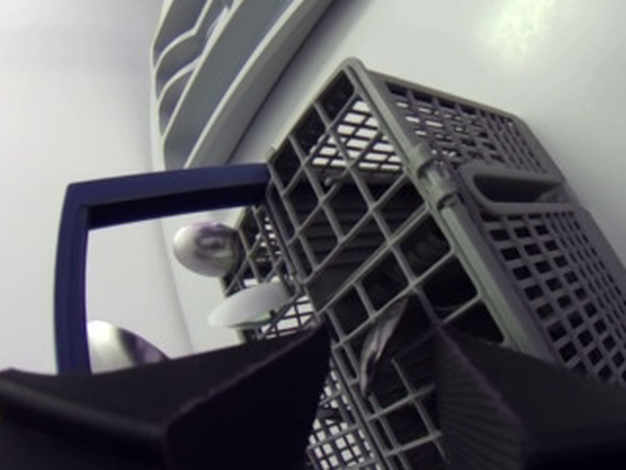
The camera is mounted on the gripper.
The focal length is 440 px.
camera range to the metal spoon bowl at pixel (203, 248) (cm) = 22
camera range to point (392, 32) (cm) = 29
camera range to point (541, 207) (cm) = 15
